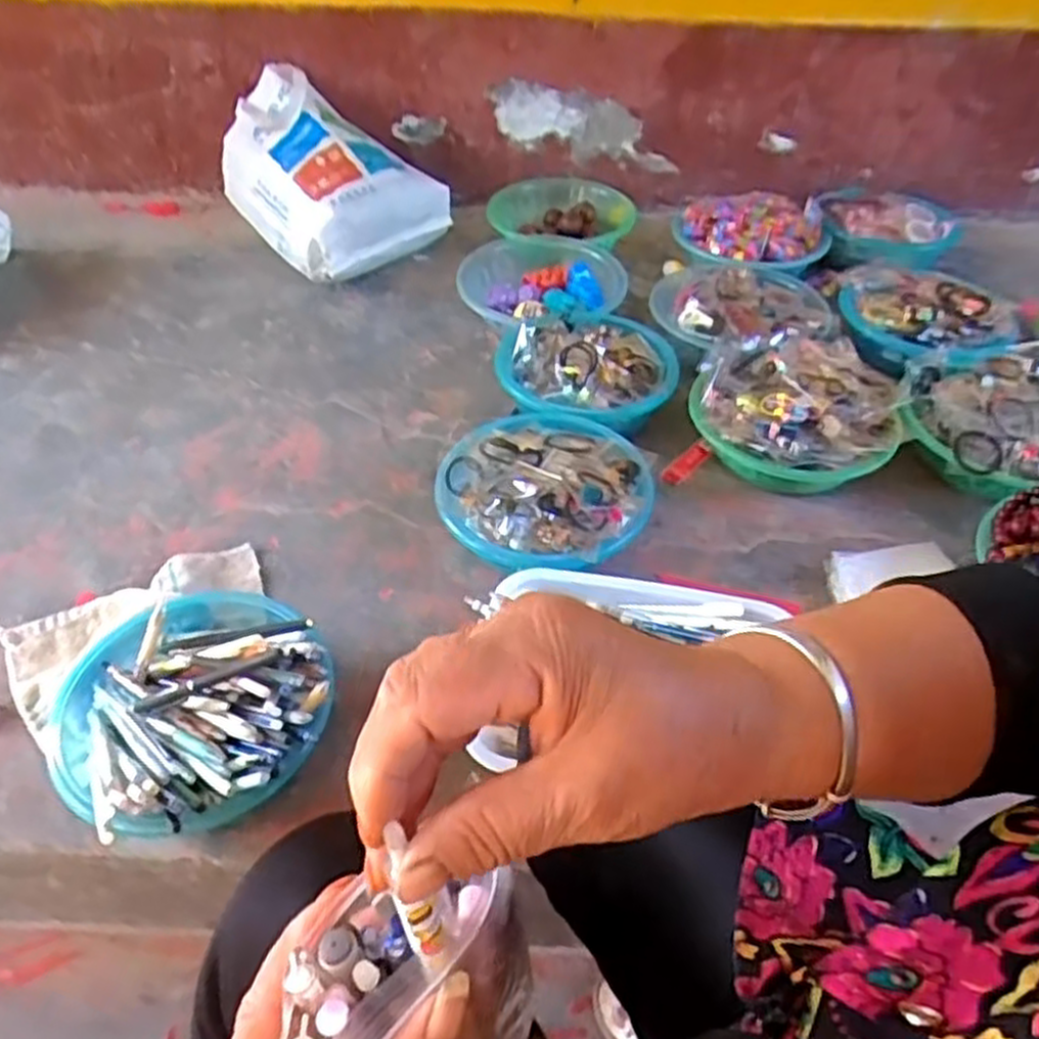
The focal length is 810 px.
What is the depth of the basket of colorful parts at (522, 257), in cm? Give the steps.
Edges: (457, 290), (625, 269)
True span ≈ 25.4 cm
Span in pixels = sqrt((625 - 457)^2 + (290 - 269)^2) = 169 px
Depth = focal length * true span / span in pixels = 810 * 25.4 / 169 = 121.7 cm
